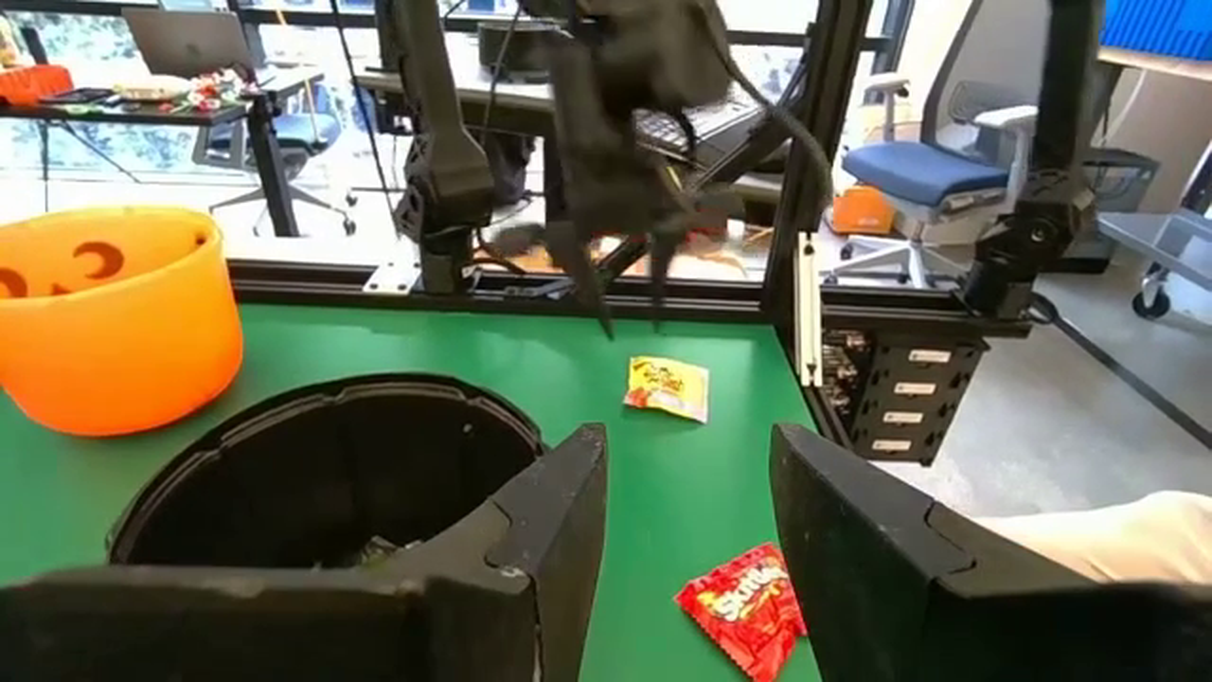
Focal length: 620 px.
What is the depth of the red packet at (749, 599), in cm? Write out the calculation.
Physical size ≈ 6.0 cm
Endpoints: (718, 567), (794, 644)
Size in the image = √((794 - 718)² + (644 - 567)²) = 108 px
Distance from the camera = focal length × physical size / size in the image = 620 × 6.0 / 108 = 34.4 cm
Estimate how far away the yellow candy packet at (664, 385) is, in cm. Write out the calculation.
Physical size ≈ 7.0 cm
Endpoints: (630, 378), (707, 395)
Size in the image = √((707 - 630)² + (395 - 378)²) = 79 px
Distance from the camera = focal length × physical size / size in the image = 620 × 7.0 / 79 = 54.9 cm
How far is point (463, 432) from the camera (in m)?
0.336
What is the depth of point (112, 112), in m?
1.609
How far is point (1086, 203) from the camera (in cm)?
57.2
